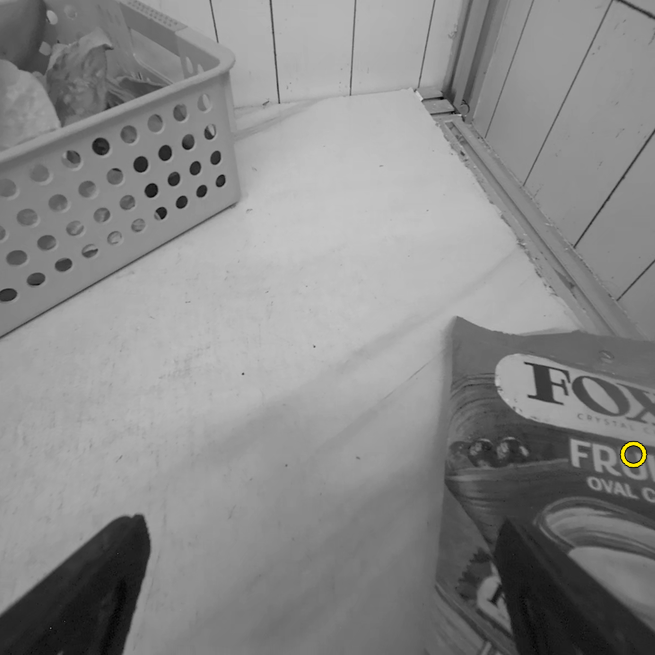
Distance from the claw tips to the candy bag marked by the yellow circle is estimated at 127 millimeters.
